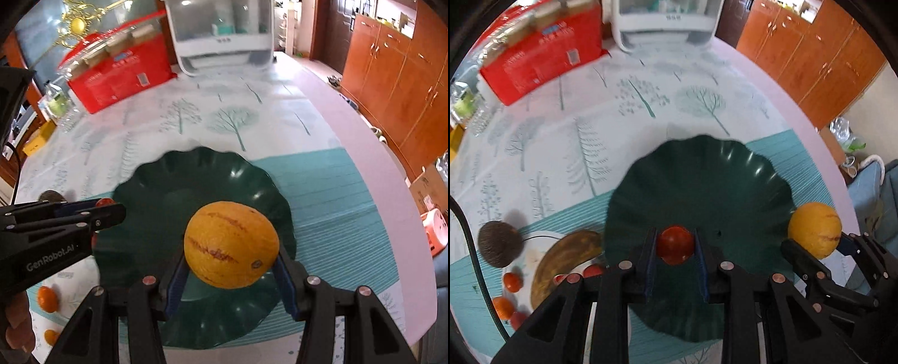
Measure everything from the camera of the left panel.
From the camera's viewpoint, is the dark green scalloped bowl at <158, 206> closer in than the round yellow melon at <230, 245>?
no

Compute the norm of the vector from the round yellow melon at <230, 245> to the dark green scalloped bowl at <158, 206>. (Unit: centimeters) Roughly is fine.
17 centimeters

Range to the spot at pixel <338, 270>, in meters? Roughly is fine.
0.16 meters

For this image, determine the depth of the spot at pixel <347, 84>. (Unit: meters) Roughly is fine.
1.48 meters

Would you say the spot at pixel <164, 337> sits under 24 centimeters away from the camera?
yes

